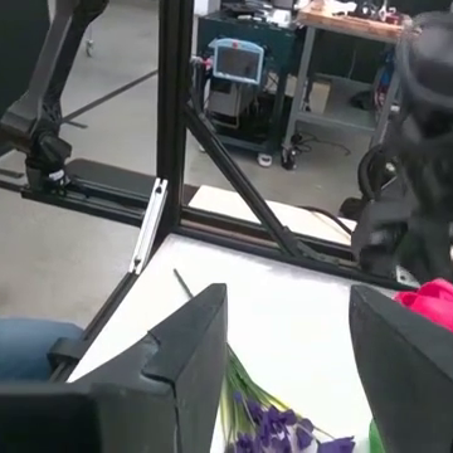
**camera to the pink tulip at (441, 308) distance pls
(in cm) A rough figure will do. Just the number.**
18

**For alignment with the pink tulip at (441, 308), would you move the gripper left or right?**
right

**Quick one: in the hand's frame, is the pink tulip at (441, 308) up or down from the tool line, and how far? (in cm) A rough figure will do. Just the number. Use signs: + is up.**
-4

